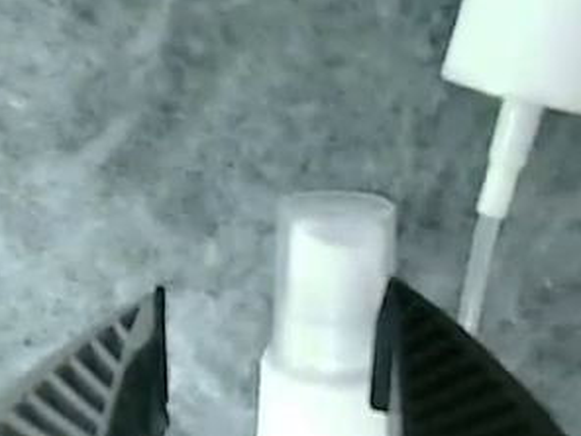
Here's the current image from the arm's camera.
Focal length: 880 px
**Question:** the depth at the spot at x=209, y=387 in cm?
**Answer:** roughly 15.1 cm

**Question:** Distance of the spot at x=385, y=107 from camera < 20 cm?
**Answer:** yes

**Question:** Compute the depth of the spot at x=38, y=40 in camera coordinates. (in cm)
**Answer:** roughly 13.6 cm

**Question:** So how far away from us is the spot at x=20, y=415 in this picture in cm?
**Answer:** roughly 10.4 cm

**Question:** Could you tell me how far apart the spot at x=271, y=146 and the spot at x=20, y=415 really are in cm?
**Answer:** roughly 5.7 cm

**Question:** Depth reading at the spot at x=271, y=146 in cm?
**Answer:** roughly 14.0 cm

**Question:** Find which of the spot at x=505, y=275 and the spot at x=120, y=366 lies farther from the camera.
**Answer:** the spot at x=505, y=275

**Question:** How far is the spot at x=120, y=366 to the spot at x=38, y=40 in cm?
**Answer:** roughly 5.4 cm

